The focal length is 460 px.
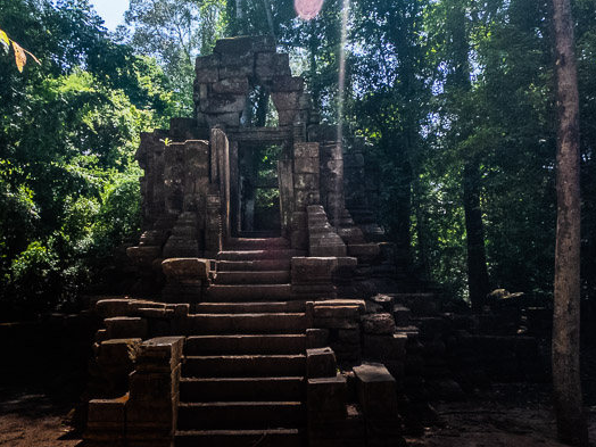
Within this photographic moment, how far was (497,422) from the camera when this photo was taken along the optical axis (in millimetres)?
6488

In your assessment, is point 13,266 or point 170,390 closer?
point 170,390

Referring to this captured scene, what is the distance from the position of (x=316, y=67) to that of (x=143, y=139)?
1109cm

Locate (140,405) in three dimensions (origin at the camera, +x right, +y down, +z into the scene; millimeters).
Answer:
(-1606, 1851, 4527)

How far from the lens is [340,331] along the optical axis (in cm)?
619

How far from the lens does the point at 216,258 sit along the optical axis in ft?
26.3

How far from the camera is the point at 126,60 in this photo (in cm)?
1552

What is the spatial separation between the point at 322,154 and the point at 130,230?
7.43 meters

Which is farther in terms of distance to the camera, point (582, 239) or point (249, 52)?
point (249, 52)

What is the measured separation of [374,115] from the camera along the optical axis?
17.3 meters

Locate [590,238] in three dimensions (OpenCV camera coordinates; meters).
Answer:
(6.02, 0.33, 10.11)

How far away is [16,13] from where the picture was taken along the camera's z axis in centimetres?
1105

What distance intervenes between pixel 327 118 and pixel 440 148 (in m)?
5.16

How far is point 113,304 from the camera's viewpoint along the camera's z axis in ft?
20.4

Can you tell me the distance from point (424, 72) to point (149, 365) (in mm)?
15212

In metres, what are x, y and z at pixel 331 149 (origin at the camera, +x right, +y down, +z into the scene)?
(0.72, -1.63, 10.49)

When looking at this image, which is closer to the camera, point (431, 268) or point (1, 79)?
point (1, 79)

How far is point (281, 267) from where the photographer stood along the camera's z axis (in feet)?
25.7

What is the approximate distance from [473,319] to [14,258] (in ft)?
45.4

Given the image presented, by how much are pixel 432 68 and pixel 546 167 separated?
7.86m

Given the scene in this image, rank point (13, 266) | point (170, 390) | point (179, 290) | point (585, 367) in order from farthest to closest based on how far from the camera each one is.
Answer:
point (13, 266), point (585, 367), point (179, 290), point (170, 390)

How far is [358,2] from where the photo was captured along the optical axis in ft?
57.8

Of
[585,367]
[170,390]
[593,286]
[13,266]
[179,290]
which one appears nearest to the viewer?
[170,390]
